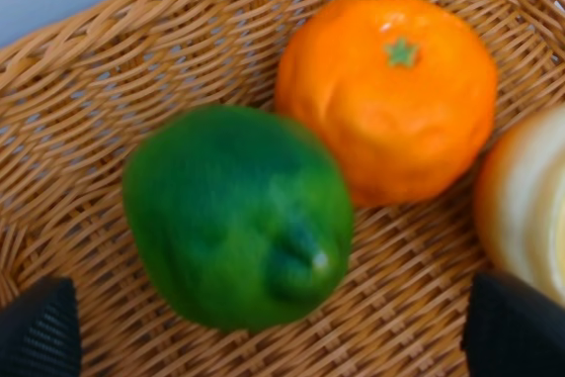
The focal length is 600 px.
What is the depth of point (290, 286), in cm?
13.7
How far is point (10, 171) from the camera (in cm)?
19.7
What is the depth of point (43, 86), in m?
0.183
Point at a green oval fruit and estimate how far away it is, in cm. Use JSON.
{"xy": [240, 218], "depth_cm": 13.8}
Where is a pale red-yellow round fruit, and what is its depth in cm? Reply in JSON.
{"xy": [525, 193], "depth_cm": 17.1}
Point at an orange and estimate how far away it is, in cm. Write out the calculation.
Location: (387, 95)
Edge pixels: (322, 7), (462, 174)
Apparent span = √((462 − 322)² + (174 − 7)²) = 218 px
True span ≈ 6.8 cm
Depth = focal length × true span / apparent span = 600 × 6.8 / 218 = 18.7 cm
